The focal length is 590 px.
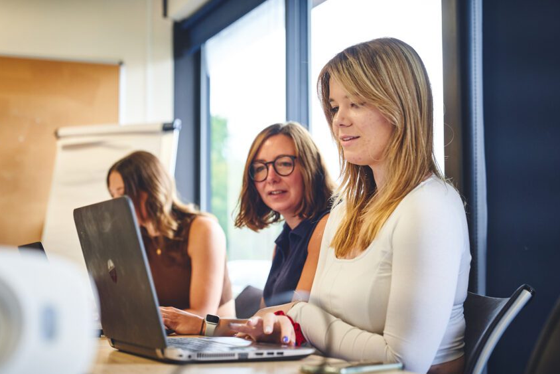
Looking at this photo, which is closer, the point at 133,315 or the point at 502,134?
the point at 133,315

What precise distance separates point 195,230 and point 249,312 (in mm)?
582

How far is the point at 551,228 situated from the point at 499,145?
32 cm

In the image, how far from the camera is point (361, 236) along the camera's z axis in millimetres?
1372

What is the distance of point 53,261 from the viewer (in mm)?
534

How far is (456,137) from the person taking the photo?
1.93 metres

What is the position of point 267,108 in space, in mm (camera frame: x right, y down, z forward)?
(-77, -463, 3487)

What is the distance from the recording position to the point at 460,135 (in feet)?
6.28

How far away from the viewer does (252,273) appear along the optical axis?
3372mm

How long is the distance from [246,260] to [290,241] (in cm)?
157

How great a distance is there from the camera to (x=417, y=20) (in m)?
2.27

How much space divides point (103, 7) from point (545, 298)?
376 cm

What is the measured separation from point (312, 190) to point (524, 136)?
709 mm

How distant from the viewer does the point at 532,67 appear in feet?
5.68

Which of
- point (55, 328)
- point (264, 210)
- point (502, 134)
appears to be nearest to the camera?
point (55, 328)

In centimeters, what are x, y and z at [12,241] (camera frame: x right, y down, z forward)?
(-181, 37, 397)

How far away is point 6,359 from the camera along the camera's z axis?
0.46 meters

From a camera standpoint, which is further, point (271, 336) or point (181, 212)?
point (181, 212)

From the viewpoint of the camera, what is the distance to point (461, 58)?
1.94 m

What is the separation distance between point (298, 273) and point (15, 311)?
1522mm

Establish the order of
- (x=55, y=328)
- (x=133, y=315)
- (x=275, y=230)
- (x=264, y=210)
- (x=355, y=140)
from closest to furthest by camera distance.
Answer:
(x=55, y=328) → (x=133, y=315) → (x=355, y=140) → (x=264, y=210) → (x=275, y=230)

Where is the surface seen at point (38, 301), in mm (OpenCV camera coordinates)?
(-190, 91, 464)
